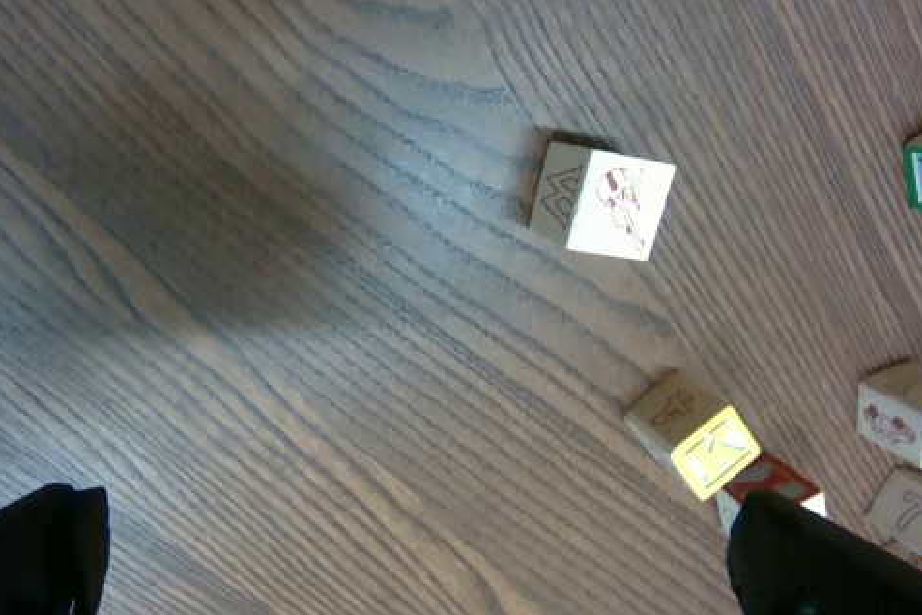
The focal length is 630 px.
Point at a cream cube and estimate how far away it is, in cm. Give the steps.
Position in the image: (600, 200)
Edges: (538, 190), (661, 216)
Size in pixels = sqrt((661 - 538)^2 + (216 - 190)^2) = 126 px
Actual size ≈ 3.9 cm
Depth = focal length * actual size / size in pixels = 630 * 3.9 / 126 = 19.5 cm
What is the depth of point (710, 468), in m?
0.23
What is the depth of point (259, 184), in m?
0.19
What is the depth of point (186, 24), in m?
0.18
